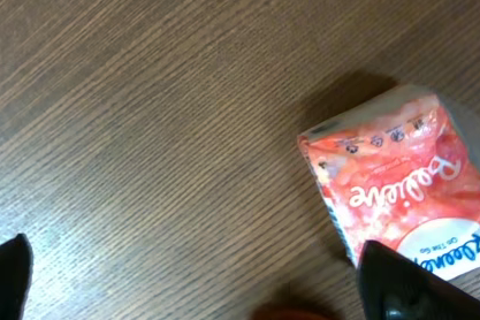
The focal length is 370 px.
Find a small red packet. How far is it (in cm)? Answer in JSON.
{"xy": [409, 187], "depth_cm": 14.2}
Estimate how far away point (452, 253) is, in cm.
14.1
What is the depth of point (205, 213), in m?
0.187
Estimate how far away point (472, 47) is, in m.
0.163
